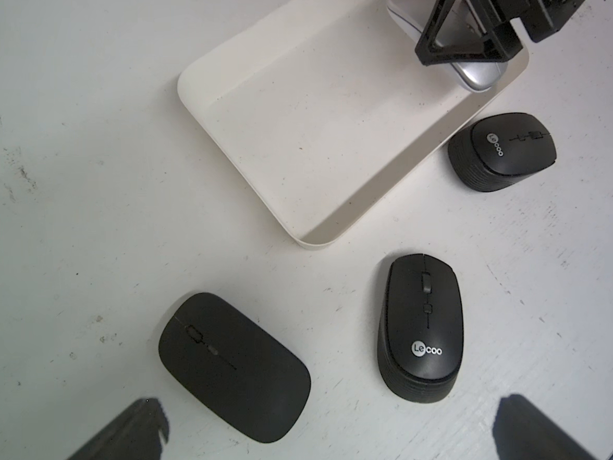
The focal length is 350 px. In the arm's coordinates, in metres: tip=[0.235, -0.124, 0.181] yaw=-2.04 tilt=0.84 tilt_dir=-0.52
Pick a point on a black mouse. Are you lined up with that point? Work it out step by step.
Black mouse: pixel (231, 365)
Going straight down, the gripper lands at: (322, 379)
Offset right in the picture ≈ -0.062 m
Offset up in the picture ≈ 0.010 m
Picture right, in the arm's axes = (cos(yaw), sin(yaw)) = (cos(-2.04), sin(-2.04)) = (-0.452, -0.892)
Picture up, in the arm's axes = (-sin(yaw), cos(yaw)) = (0.892, -0.452)
Move = offset right * picture right + offset up * picture up = -0.062 * (-0.452, -0.892) + 0.010 * (0.892, -0.452) = (0.037, 0.051) m
Goal = tip + move = (0.235, -0.124) + (0.037, 0.051) = (0.272, -0.073) m
Distance to move = sqrt(0.037^2 + 0.051^2) = 0.063 m
Lined up (within 0.02 m)? 0.063 >= 0.02, so no
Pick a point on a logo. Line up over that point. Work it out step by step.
Logo: pixel (419, 350)
Going straight down, the gripper lands at: (322, 379)
Offset right in the picture ≈ 0.065 m
Offset up in the picture ≈ 0.018 m
Picture right, in the arm's axes = (cos(yaw), sin(yaw)) = (cos(-2.04), sin(-2.04)) = (-0.452, -0.892)
Picture up, in the arm's axes = (-sin(yaw), cos(yaw)) = (0.892, -0.452)
Move = offset right * picture right + offset up * picture up = 0.065 * (-0.452, -0.892) + 0.018 * (0.892, -0.452) = (-0.013, -0.066) m
Goal = tip + move = (0.235, -0.124) + (-0.013, -0.066) = (0.222, -0.190) m
Distance to move = sqrt((-0.013)^2 + (-0.066)^2) = 0.067 m
Lined up before the move (within 0.02 m)? 0.067 >= 0.02, so no
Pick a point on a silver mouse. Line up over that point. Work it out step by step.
Silver mouse: pixel (457, 24)
Going straight down, the gripper lands at: (322, 379)
Offset right in the picture ≈ 0.092 m
Offset up in the picture ≈ 0.218 m
Picture right, in the arm's axes = (cos(yaw), sin(yaw)) = (cos(-2.04), sin(-2.04)) = (-0.452, -0.892)
Picture up, in the arm's axes = (-sin(yaw), cos(yaw)) = (0.892, -0.452)
Move = offset right * picture right + offset up * picture up = 0.092 * (-0.452, -0.892) + 0.218 * (0.892, -0.452) = (0.153, -0.181) m
Goal = tip + move = (0.235, -0.124) + (0.153, -0.181) = (0.388, -0.305) m
Distance to move = sqrt(0.153^2 + (-0.181)^2) = 0.237 m
Lined up before the move (within 0.02 m)? 0.237 >= 0.02, so no
